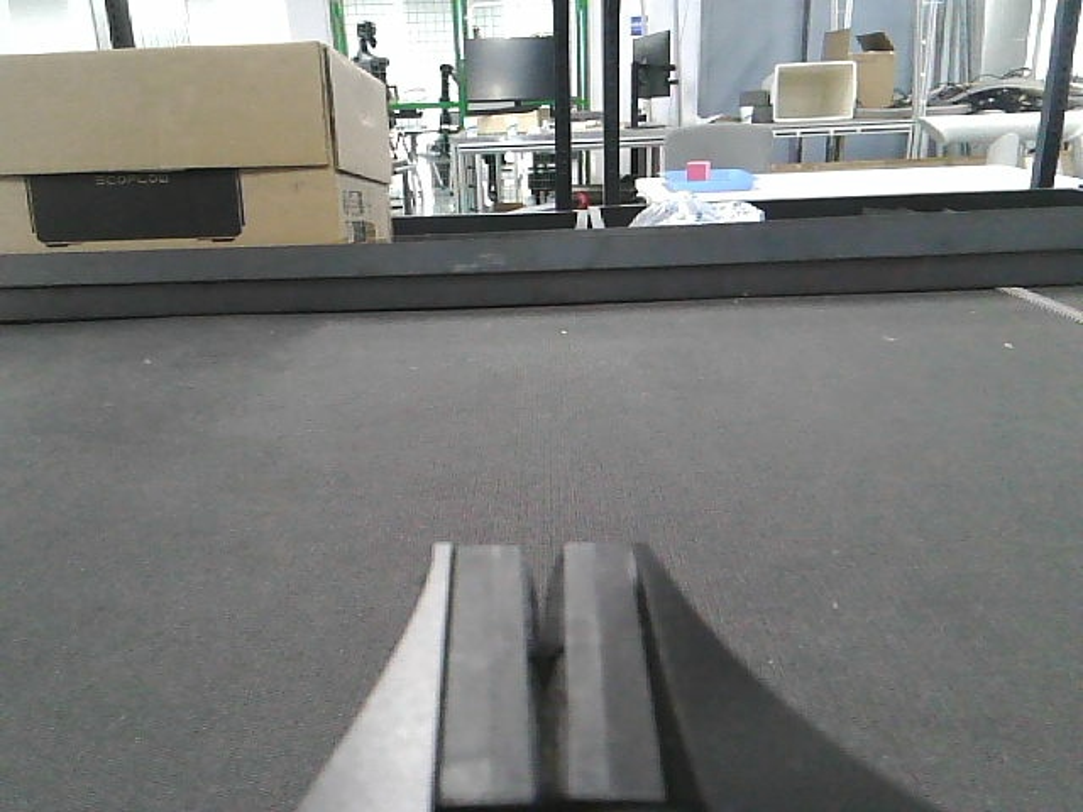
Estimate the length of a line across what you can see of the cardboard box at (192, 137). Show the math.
Physical span: about 20.9 cm
Endpoints: (190, 47), (196, 244)
Span in the image = sqrt((196 - 190)^2 + (244 - 47)^2) = 197 px
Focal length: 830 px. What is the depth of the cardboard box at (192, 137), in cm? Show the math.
Depth = focal length * physical span / span in the image = 830 * 20.9 / 197 = 88.1 cm
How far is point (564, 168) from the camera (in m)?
1.785
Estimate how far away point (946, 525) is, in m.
0.451
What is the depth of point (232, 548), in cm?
46.3
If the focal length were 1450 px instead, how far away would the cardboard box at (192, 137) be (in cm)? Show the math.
Depth = focal length * physical span / span in the image = 1450 * 20.9 / 197 = 153.8 cm
